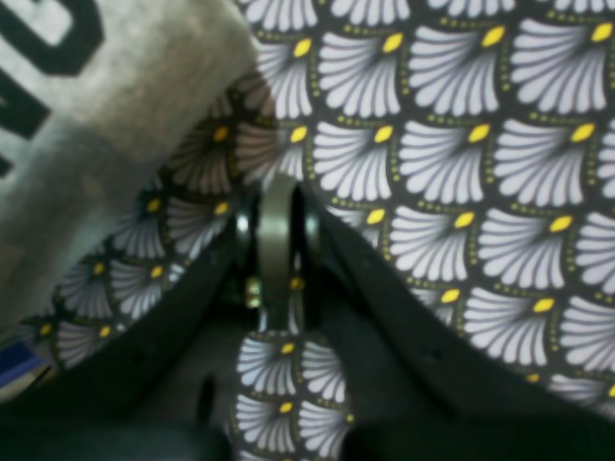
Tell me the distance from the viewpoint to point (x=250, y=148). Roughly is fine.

13 cm

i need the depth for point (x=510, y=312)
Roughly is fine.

12 cm

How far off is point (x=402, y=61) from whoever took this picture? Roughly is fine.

11 cm

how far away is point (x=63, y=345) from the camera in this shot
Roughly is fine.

16 cm

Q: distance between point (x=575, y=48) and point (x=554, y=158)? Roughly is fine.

3 cm

